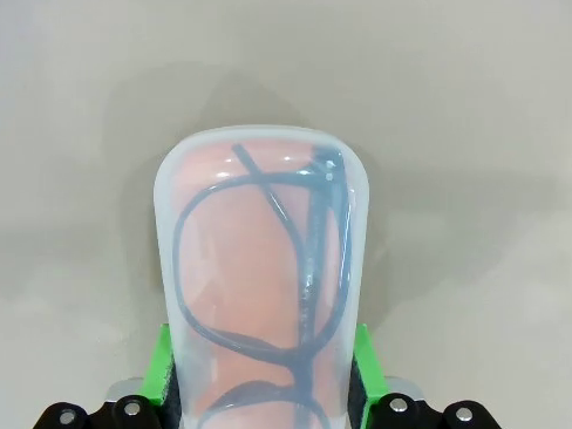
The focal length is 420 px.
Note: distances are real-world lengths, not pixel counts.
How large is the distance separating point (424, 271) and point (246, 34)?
0.10 m

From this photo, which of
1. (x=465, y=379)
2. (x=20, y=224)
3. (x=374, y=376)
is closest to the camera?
(x=374, y=376)

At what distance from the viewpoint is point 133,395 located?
0.324 feet

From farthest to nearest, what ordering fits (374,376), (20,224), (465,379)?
(465,379) > (20,224) > (374,376)

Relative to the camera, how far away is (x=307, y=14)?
0.404ft

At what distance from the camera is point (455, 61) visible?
0.13 meters

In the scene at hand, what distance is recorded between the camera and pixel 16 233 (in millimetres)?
135

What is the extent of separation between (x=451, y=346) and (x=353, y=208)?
0.283ft

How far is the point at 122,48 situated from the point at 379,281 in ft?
0.39

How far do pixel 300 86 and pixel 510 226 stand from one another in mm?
96

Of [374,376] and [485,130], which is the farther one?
[485,130]

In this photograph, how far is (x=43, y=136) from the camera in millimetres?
126

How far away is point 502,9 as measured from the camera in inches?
4.95

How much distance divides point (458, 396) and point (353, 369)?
8.4 centimetres

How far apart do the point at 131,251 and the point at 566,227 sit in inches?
6.77

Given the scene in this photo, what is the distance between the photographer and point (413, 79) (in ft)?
0.43

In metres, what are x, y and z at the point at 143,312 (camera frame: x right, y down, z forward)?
(-0.052, 0.035, 0.147)

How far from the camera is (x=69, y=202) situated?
5.26 inches

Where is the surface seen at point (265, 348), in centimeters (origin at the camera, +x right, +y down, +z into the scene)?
(-0.6, 4.0, 12.4)

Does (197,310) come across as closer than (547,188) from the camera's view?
Yes

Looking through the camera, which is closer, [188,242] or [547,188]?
[188,242]

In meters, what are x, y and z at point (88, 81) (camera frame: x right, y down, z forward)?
(-0.063, -0.043, 0.123)

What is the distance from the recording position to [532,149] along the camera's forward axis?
0.14 m
